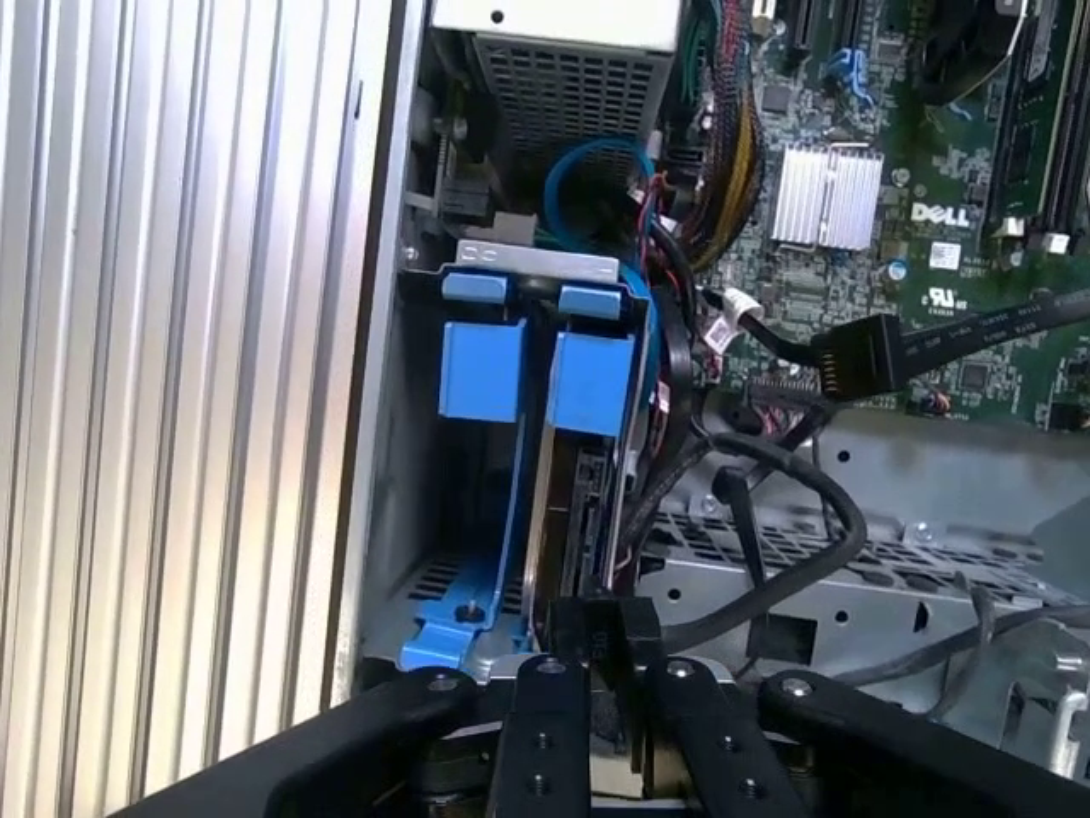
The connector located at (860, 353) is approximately 1.5 cm in width.
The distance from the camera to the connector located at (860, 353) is 11.7 cm.
